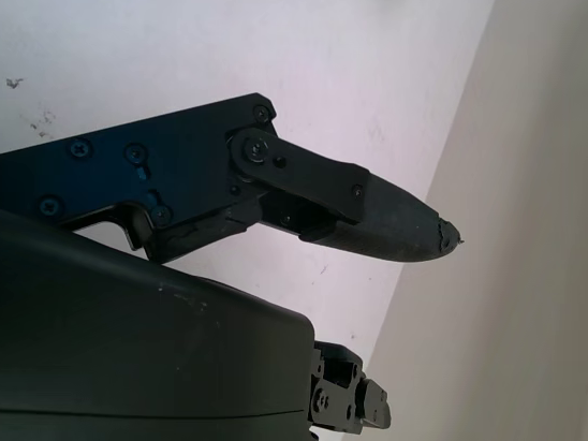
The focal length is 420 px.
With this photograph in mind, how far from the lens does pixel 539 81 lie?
59.9cm

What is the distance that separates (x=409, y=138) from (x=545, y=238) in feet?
0.696

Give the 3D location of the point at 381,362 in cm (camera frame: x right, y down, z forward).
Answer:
(10.9, 17.7, 53.4)

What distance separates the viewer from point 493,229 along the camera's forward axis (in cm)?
55.0

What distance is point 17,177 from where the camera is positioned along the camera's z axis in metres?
0.065

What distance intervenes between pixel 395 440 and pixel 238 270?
1.112 ft

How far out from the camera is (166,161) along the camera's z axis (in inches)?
3.02

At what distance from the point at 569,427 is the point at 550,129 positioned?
0.368 m

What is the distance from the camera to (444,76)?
56.2 centimetres

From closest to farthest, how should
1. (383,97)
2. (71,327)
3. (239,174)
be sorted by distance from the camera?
1. (71,327)
2. (239,174)
3. (383,97)

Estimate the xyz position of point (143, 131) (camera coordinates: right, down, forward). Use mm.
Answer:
(-27, -16, 75)

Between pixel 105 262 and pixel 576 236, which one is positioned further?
pixel 576 236

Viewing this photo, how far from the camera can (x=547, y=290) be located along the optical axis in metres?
0.504

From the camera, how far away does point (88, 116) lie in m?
0.190

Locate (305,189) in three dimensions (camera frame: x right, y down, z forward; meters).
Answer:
(0.002, -0.007, 0.090)

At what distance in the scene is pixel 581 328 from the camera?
0.477 metres

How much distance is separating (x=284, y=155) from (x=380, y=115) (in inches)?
14.70

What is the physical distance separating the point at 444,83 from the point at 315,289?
353 mm

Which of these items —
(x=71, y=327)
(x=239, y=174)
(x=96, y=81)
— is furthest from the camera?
(x=96, y=81)

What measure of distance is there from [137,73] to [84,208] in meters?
0.161

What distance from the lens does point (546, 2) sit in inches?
25.05

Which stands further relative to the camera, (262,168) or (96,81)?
(96,81)

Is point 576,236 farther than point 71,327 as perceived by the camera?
Yes
